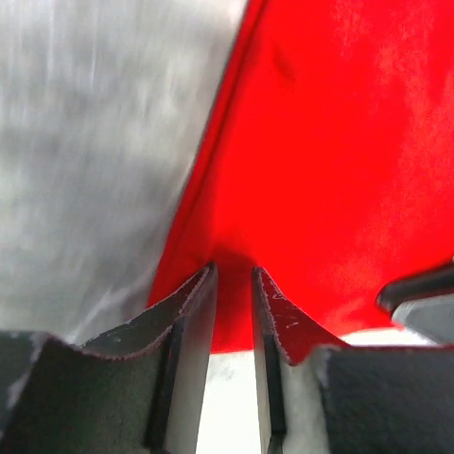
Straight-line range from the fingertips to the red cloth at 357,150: 0.079 metres.
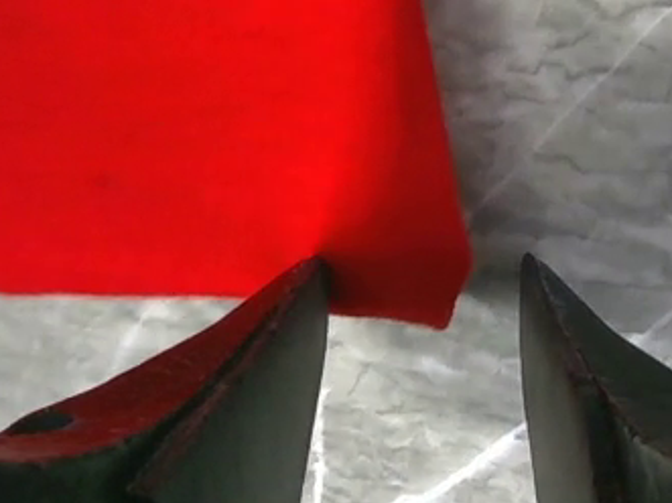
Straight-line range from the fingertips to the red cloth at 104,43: 0.071 metres.
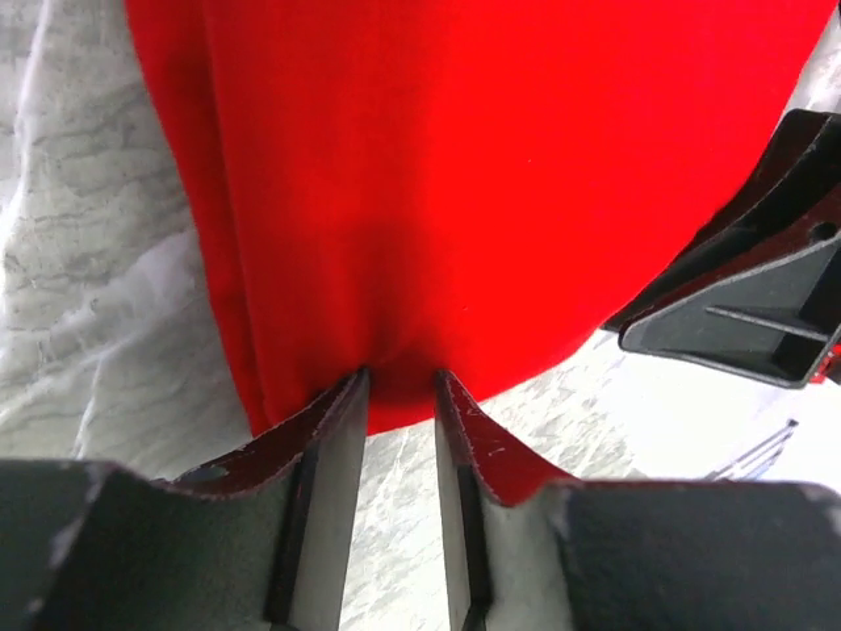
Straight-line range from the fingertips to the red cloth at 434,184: 0.056 metres.
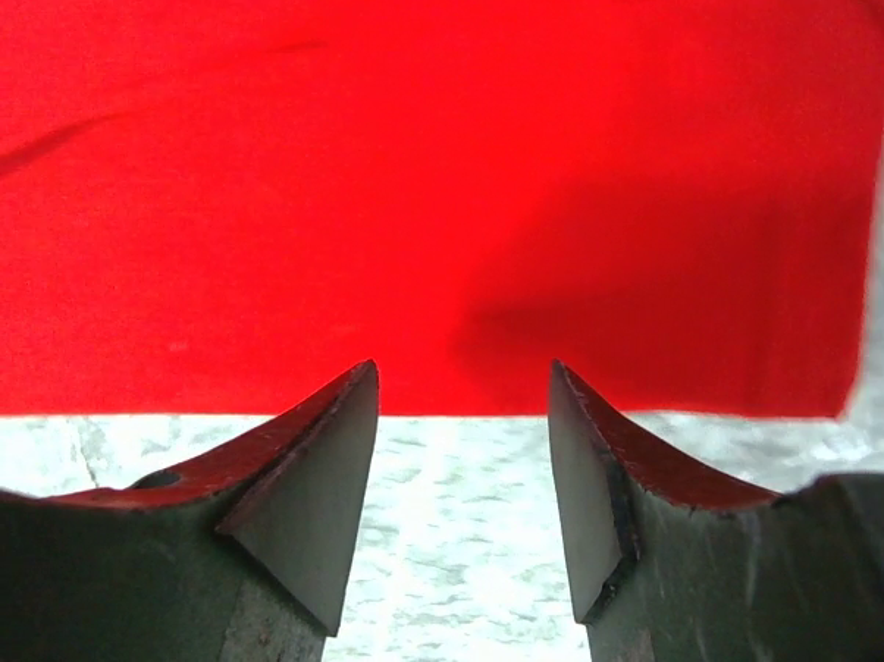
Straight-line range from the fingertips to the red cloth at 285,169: 0.080 metres.
